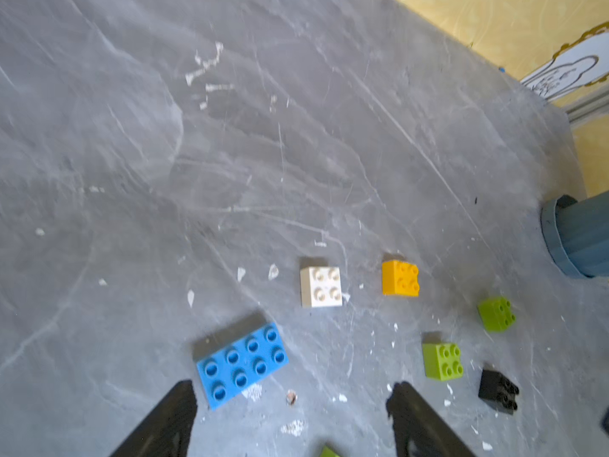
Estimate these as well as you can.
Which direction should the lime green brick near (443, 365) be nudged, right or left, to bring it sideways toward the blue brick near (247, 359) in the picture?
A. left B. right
A. left
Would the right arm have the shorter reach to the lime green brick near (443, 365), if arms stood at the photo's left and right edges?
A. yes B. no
A. yes
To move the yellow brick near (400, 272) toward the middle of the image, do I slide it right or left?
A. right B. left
B. left
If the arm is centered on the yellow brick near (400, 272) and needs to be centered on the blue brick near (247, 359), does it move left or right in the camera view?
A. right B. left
B. left
